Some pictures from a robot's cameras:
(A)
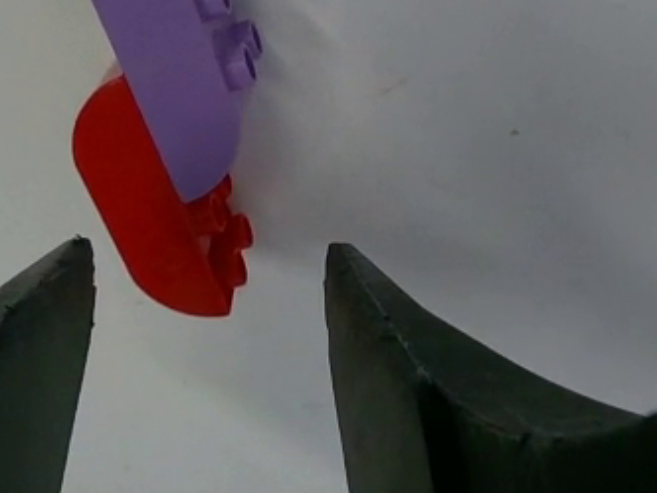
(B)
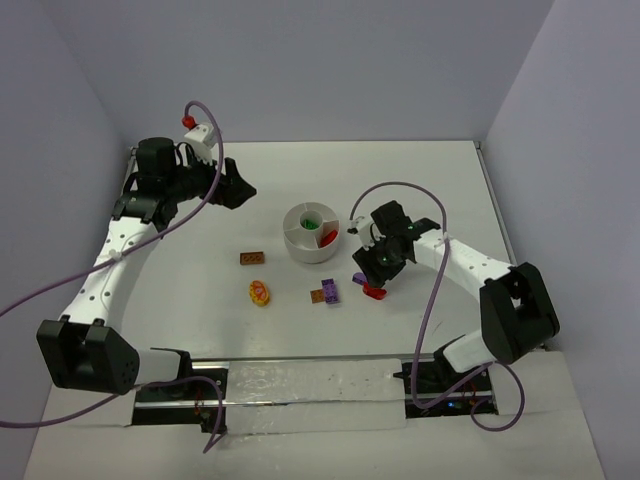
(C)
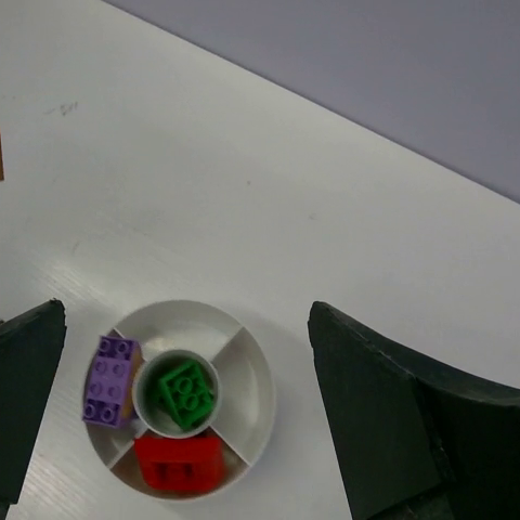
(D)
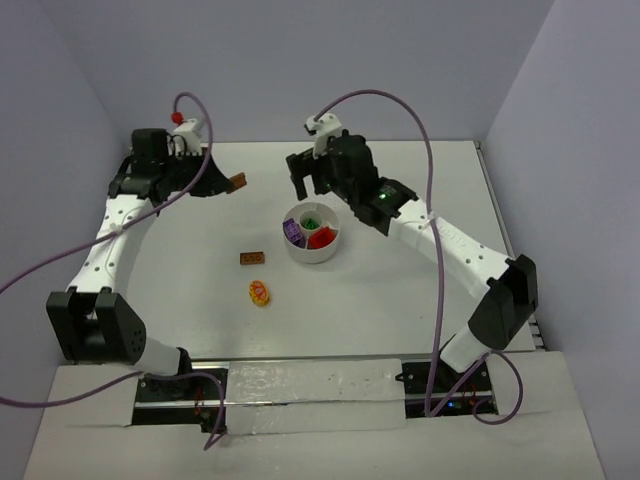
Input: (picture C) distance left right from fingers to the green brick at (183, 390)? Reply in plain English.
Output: Measured sideways from the fingers, the position of the green brick at (183, 390) is 0.3 in left.
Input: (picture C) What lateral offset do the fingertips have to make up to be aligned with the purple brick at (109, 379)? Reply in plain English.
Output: The lateral move that lines the hand up with the purple brick at (109, 379) is 2.5 in left.
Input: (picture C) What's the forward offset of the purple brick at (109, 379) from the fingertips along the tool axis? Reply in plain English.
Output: Along where the gripper points, the separation between its tips and the purple brick at (109, 379) is 2.0 in.
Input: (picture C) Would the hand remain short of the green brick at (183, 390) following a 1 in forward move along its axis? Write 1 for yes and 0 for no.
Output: 1
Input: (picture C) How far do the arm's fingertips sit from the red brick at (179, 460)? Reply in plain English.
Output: The red brick at (179, 460) is located 7.1 in from the end effector's fingertips.
